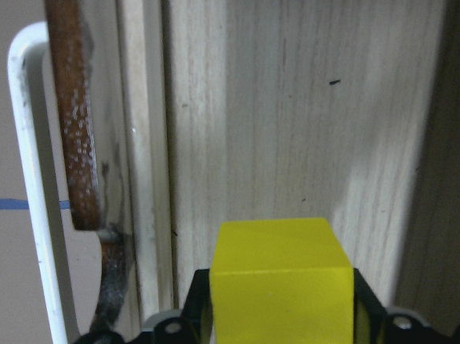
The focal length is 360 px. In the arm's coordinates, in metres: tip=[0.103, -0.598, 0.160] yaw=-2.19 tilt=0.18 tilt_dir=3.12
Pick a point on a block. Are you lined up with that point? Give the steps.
Block: at (281, 282)
Going straight down, the gripper lands at: (276, 287)
Gap right in the picture ≈ -0.003 m
Gap up in the picture ≈ 0.023 m
Picture right, in the arm's axes = (cos(yaw), sin(yaw)) = (cos(-2.19), sin(-2.19)) = (-0.580, -0.814)
Picture up, in the arm's axes = (-sin(yaw), cos(yaw)) = (0.814, -0.580)
Move = gap right × picture right + gap up × picture up = -0.003 × (-0.580, -0.814) + 0.023 × (0.814, -0.580) = (0.020, -0.011) m
Target = tip + move = (0.103, -0.598) + (0.020, -0.011) = (0.123, -0.609) m
Distance to move = √(0.020² + (-0.011)²) = 0.023 m
Lined up (within 0.02 m)? 0.023 ≥ 0.02, so no
